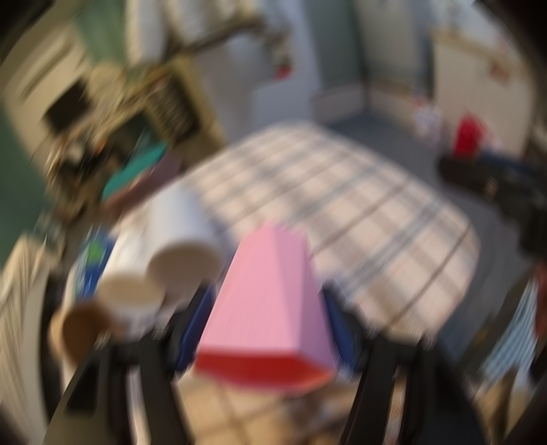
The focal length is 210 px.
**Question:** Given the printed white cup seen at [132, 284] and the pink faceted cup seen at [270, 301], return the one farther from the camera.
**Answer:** the printed white cup

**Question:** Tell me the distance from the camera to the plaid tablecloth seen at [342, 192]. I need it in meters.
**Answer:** 0.22m

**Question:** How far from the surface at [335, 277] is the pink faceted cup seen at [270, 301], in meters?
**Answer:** 0.10m

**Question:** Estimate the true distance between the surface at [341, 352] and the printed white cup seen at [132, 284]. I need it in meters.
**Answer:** 0.18m

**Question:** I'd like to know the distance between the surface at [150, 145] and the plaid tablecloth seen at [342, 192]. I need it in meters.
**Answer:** 1.89m

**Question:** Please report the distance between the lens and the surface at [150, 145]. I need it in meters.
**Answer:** 1.55m

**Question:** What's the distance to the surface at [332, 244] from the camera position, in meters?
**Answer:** 0.18m

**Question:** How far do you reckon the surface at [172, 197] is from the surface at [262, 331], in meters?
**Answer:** 0.17m

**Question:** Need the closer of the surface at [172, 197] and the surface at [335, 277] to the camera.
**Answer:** the surface at [335, 277]

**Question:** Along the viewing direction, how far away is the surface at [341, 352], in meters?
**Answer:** 0.07m

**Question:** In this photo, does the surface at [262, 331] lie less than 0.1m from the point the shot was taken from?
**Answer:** yes

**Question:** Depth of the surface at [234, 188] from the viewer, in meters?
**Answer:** 0.28m

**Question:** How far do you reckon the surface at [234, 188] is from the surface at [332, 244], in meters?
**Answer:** 0.16m

